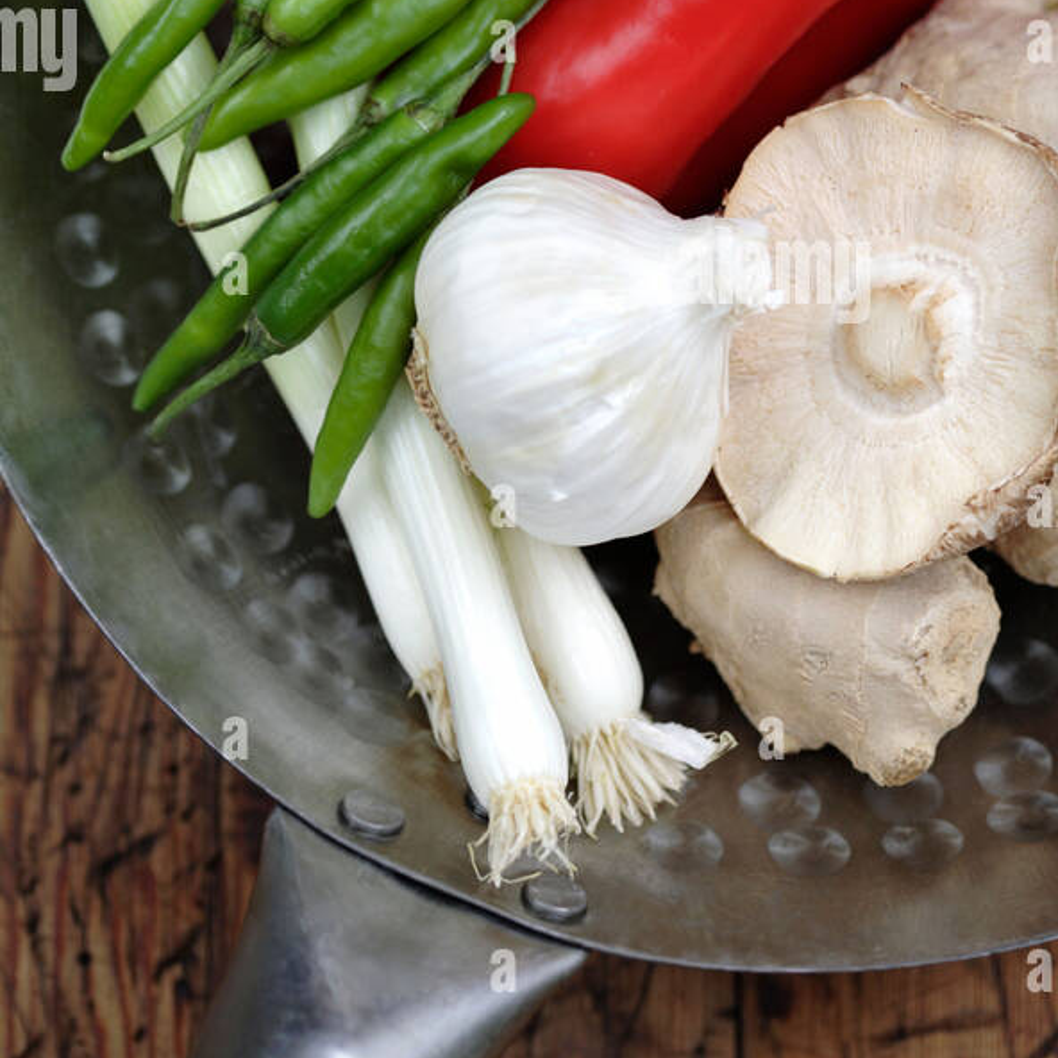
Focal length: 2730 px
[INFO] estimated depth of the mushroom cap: 16.6 in.
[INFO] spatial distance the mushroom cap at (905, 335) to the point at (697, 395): 1.3 in.
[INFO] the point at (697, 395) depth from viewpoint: 16.3 in.
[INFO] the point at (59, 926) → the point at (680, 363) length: 6.5 in.
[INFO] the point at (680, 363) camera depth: 16.1 in.
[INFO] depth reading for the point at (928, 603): 16.7 in.
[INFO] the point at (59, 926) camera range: 18.9 in.
